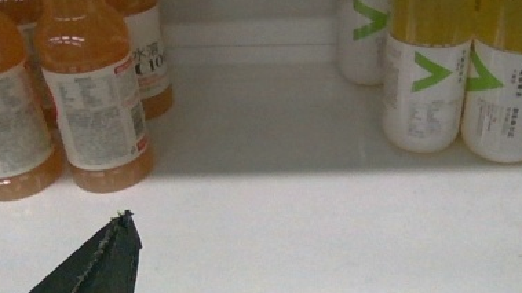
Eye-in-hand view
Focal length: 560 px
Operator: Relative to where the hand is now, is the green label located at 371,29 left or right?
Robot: right
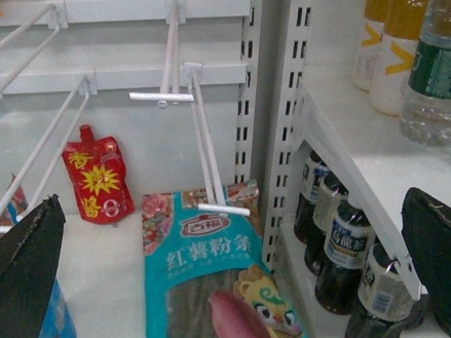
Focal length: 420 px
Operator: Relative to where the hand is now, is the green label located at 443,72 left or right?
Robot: right
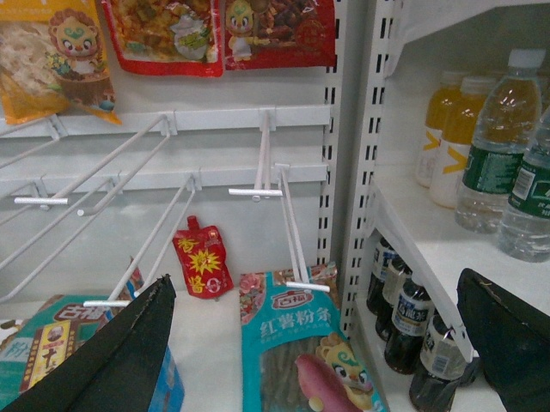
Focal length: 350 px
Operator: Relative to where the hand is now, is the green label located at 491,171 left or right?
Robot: right
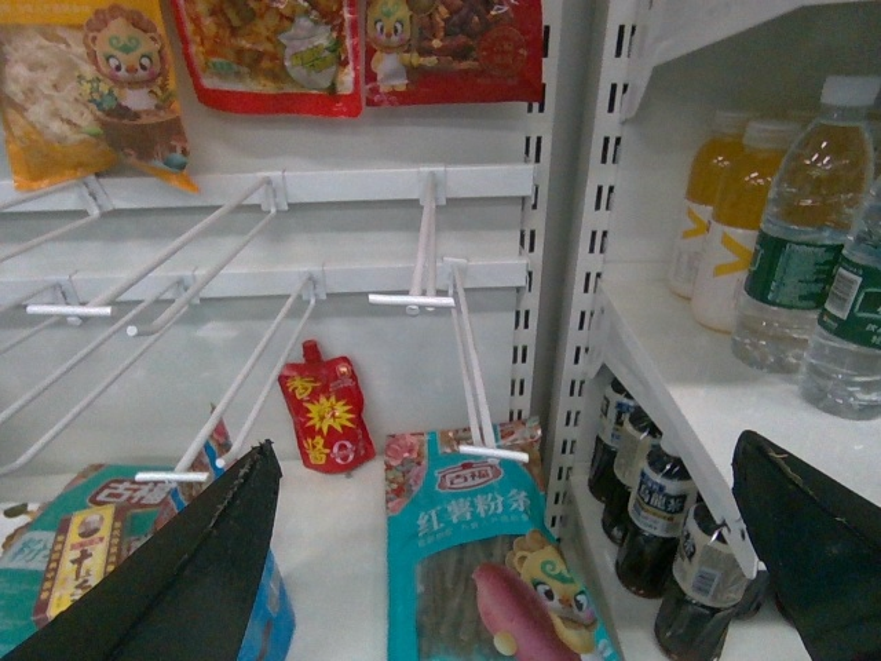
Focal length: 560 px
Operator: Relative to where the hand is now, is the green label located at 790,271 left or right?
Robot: right
